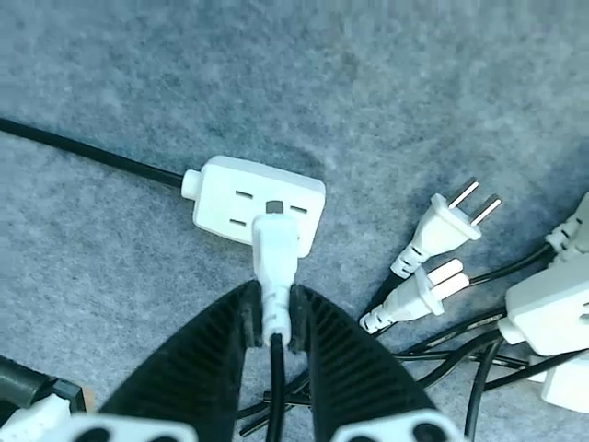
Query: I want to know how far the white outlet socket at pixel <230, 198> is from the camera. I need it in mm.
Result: 158 mm
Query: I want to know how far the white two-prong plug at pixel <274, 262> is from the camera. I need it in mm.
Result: 132 mm
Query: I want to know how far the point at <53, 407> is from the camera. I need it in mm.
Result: 214 mm
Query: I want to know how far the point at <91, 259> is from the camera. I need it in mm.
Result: 191 mm
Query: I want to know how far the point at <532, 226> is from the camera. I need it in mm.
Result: 180 mm
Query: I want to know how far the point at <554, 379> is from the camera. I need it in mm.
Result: 192 mm
